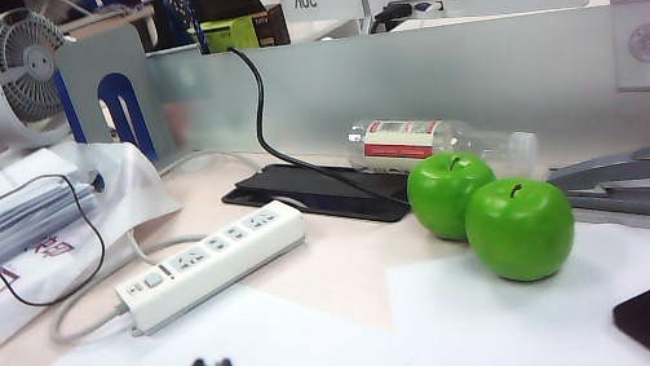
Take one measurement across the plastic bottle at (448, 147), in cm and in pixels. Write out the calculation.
Physical size ~ 20.7 cm
Edge pixels: (347, 143), (536, 151)
Apparent size = sqrt((536 - 347)**2 + (151 - 143)**2) = 189 px
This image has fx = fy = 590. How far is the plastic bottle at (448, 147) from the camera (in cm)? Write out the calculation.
Distance = focal length * physical size / apparent size = 590 * 20.7 / 189 = 64.6 cm
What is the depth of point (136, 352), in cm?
52.9
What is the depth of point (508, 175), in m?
0.629
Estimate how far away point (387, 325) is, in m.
0.469
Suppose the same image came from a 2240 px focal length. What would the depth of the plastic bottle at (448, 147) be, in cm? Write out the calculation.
Distance = focal length * physical size / apparent size = 2240 * 20.7 / 189 = 245.3 cm
